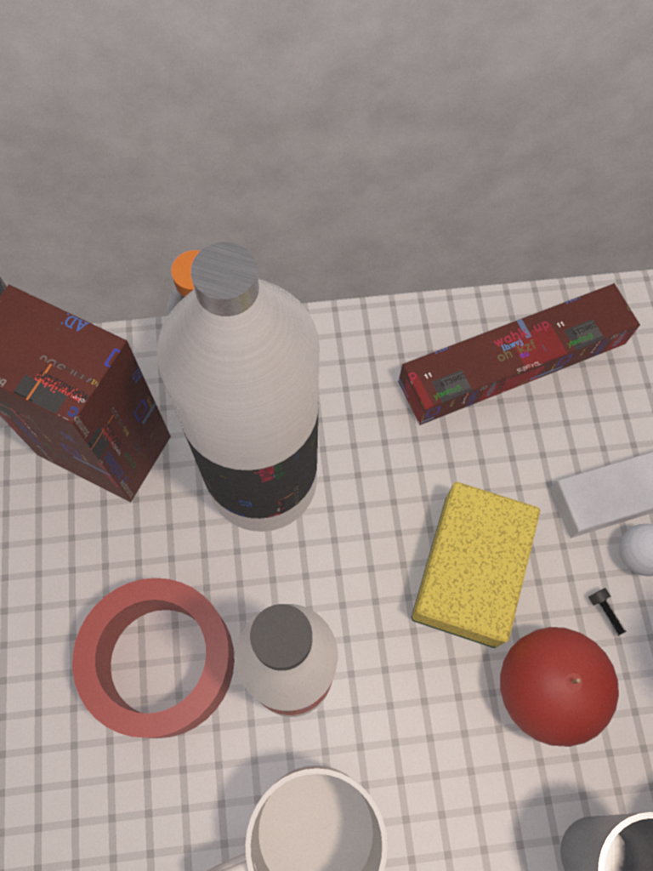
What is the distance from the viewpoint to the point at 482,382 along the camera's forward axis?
2.159ft

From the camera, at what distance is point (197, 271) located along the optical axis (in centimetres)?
37.3

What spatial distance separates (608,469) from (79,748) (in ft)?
1.471

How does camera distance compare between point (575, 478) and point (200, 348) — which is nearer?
point (200, 348)

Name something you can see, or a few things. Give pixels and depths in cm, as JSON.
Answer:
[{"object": "bolt", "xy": [605, 606], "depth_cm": 62.3}]

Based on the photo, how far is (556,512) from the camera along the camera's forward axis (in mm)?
659

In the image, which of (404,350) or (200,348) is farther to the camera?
(404,350)

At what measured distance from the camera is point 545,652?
0.555 m

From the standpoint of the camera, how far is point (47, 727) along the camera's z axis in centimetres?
59.6

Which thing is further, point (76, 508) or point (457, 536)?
point (76, 508)

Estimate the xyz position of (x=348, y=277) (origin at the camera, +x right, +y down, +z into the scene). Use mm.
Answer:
(28, -201, 1053)

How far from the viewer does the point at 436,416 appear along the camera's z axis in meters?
0.678

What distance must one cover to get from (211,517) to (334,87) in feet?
1.317

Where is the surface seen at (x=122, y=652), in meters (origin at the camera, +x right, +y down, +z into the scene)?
(-0.152, 0.162, 0.615)

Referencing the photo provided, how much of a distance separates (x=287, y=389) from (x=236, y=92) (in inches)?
16.54

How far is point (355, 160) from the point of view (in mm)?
841

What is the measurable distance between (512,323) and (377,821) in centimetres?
38.9

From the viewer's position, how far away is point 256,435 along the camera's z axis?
0.451 meters
